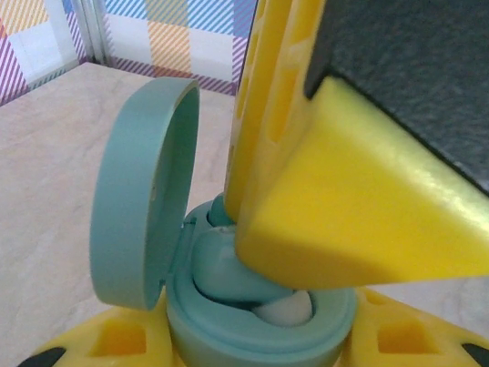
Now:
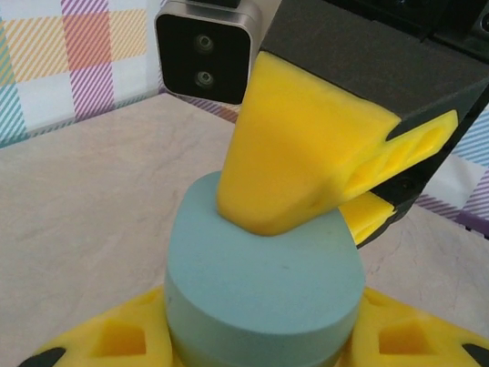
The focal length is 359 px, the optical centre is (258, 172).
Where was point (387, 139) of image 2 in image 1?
moved
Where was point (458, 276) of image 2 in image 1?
hidden
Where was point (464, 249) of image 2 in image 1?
hidden
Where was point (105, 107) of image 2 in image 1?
[17, 91]
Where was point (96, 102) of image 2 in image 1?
[5, 87]
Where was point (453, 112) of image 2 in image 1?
moved
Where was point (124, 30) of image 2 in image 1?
out of view
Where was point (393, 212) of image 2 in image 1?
moved
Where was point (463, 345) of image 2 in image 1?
on the gripper
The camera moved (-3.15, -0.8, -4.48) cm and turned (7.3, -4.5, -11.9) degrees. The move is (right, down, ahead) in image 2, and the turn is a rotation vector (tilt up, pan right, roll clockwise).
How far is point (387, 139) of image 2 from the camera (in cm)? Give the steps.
Match in image 1: it moved, so can't triangulate
Depth ≈ 7.2 cm
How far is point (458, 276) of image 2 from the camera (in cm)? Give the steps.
Match in image 1: hidden, so can't triangulate
Depth ≈ 46.7 cm
